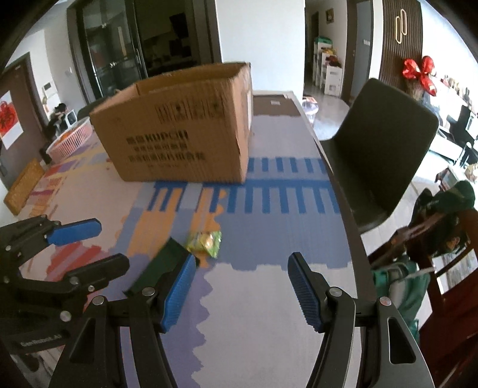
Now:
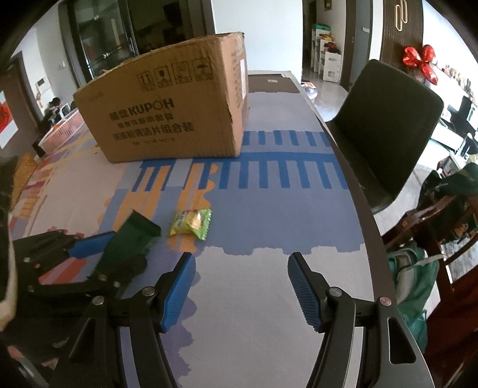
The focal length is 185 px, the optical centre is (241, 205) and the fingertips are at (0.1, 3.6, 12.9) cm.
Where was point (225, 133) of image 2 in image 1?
[233, 164]
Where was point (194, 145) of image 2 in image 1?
[204, 172]
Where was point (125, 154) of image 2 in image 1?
[138, 174]
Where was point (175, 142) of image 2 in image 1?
[187, 168]
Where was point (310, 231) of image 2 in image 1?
[305, 251]
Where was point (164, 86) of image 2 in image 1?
[180, 119]
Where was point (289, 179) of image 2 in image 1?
[289, 204]
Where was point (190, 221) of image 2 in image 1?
[204, 241]
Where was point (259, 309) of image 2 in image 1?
[262, 315]
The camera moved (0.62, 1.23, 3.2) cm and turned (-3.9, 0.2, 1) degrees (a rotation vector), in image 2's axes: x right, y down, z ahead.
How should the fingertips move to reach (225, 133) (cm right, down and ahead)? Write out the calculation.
Same point in image 1: (233, 164)
Lens distortion: too large to triangulate
Depth by eye ≈ 19.6 cm
Right of the camera ≈ -1.8 cm
Down from the camera ≈ -8.1 cm
Offset = (right, down, depth) - fingertips = (-1.8, -8.1, 19.6) - (0.1, 3.6, 12.9) = (-1.9, -11.7, 6.7) cm
Between the fingers? no
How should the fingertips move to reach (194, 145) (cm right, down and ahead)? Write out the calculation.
Same point in image 1: (204, 172)
Lens distortion: too large to triangulate
Depth by eye ≈ 21.6 cm
Right of the camera ≈ -5.9 cm
Down from the camera ≈ -7.5 cm
Offset = (right, down, depth) - fingertips = (-5.9, -7.5, 21.6) - (0.1, 3.6, 12.9) = (-6.0, -11.1, 8.7) cm
Between the fingers? no
